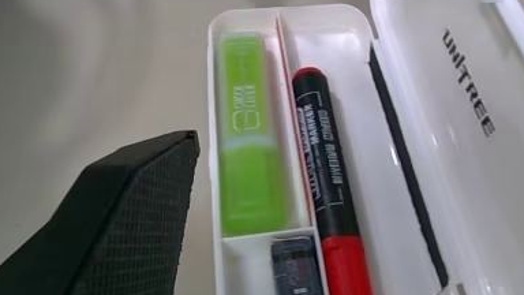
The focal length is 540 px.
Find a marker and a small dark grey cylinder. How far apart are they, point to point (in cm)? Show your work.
Marker: pixel (329, 189), depth ~ 21.4 cm
Small dark grey cylinder: pixel (296, 286), depth ~ 18.7 cm
Difference in the image plane ~ 3.2 cm
Depth difference = 21.4 - 18.7 = 2.7 cm
Total distance = sqrt(difference in the image plane**2 + depth difference**2) = sqrt(3.2**2 + 2.7**2) = 4.2 cm
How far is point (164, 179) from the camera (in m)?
0.084
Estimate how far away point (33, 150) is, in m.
0.235
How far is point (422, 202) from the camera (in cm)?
22.6
